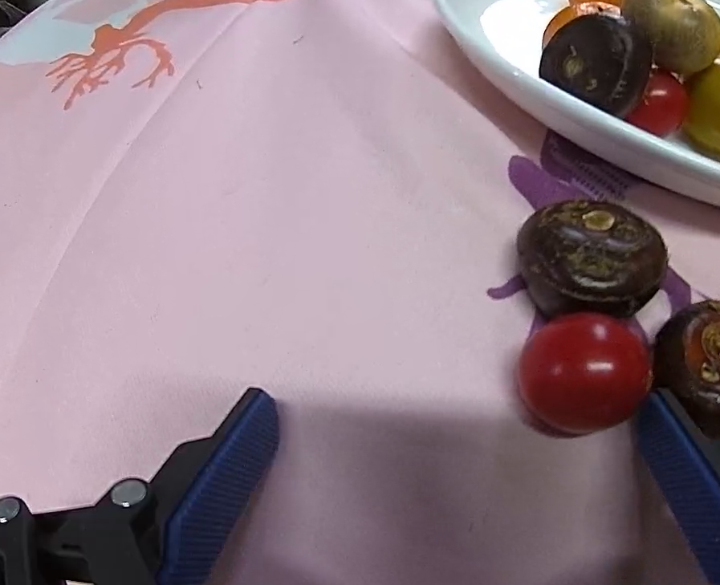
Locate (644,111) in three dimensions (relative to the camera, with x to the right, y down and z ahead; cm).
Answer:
(9.7, -6.3, 14.2)

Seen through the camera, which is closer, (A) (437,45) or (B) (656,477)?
(B) (656,477)

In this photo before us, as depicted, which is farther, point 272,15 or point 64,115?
point 272,15

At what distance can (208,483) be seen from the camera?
0.282 feet

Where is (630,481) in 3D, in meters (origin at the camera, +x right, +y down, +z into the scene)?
(0.064, 0.049, 0.103)

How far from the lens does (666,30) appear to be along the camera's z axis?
126 millimetres

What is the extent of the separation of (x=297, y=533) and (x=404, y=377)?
4.8cm

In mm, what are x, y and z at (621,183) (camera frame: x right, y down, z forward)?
(92, -39, 154)

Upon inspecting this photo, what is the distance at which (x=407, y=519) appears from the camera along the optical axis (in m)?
0.106

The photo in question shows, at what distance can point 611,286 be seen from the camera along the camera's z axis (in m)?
0.110

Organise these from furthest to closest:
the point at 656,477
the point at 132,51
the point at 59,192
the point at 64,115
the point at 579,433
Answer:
1. the point at 132,51
2. the point at 64,115
3. the point at 59,192
4. the point at 579,433
5. the point at 656,477

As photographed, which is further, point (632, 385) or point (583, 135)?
point (583, 135)

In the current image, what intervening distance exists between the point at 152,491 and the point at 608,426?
0.318ft

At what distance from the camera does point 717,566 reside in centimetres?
5.9

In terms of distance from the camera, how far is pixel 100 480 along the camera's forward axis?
113mm

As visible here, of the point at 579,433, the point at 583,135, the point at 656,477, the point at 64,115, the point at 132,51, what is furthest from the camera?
the point at 132,51

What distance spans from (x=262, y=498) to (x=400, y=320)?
6.0 centimetres

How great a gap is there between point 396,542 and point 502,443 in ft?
0.117

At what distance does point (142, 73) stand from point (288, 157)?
11.7 centimetres

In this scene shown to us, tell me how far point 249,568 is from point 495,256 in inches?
4.34

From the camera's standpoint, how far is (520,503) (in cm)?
10.4

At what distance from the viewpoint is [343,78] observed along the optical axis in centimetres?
19.7

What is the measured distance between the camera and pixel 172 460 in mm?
90
